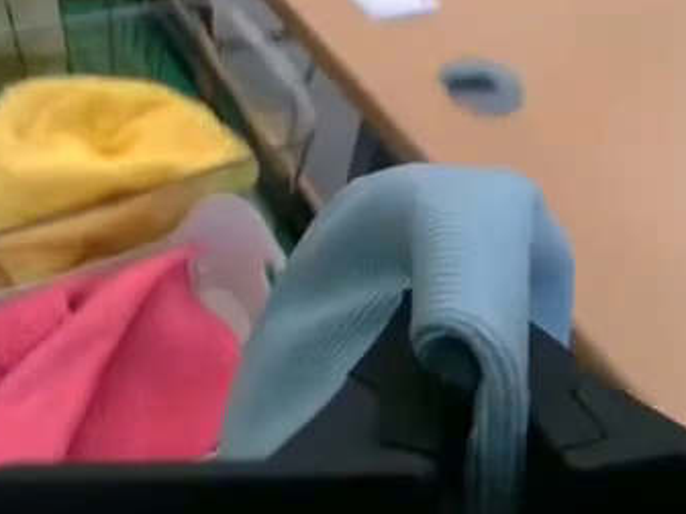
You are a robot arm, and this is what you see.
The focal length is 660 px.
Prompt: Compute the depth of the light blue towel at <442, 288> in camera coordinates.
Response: about 8.3 cm

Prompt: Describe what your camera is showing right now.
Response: A light blue ribbed cloth hangs over a black gripper beside a wooden table, with pink and yellow cloths in containers to the left.

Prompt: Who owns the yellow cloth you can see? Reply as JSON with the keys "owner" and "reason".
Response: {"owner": null, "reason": "The photo doesn't show who owns the yellow cloth."}

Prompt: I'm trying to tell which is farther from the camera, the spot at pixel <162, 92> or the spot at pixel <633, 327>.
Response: the spot at pixel <633, 327>

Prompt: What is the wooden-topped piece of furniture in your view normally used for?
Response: Working at or placing things on

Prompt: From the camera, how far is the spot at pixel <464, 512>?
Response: about 7.4 cm

